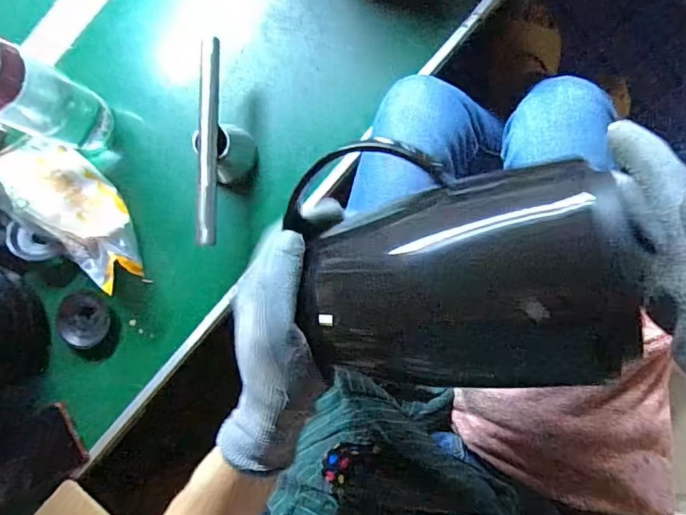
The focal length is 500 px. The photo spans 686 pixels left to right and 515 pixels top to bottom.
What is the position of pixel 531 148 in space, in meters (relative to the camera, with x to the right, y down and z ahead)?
(0.169, -0.097, 0.443)

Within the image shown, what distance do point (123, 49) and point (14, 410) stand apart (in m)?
0.464

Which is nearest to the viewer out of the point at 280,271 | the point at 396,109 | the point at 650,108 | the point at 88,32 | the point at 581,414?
the point at 280,271

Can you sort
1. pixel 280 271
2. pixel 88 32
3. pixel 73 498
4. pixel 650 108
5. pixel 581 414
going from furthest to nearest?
1. pixel 650 108
2. pixel 88 32
3. pixel 73 498
4. pixel 581 414
5. pixel 280 271

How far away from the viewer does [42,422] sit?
0.695 m

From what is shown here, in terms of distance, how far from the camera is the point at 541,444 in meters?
0.416

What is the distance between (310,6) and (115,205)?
11.96 inches

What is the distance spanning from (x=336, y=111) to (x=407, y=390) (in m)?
0.304

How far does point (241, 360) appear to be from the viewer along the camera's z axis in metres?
0.319

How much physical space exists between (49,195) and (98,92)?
0.127 m

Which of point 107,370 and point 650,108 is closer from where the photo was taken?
point 107,370

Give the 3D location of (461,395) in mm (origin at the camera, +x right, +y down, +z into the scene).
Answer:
(117, 136, 493)

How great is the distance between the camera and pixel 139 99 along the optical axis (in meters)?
0.571

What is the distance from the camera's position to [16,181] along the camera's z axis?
530mm

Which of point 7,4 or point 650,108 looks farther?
point 650,108

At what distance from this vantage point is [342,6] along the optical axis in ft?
1.822

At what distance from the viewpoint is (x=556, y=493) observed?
0.417 meters

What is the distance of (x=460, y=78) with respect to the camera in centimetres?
86.0

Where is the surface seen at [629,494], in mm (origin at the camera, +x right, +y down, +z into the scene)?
(233, 193, 401)

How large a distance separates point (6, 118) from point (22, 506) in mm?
543

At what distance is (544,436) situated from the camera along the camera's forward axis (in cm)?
41.5

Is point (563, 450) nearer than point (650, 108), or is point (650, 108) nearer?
point (563, 450)

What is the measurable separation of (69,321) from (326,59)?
1.303ft
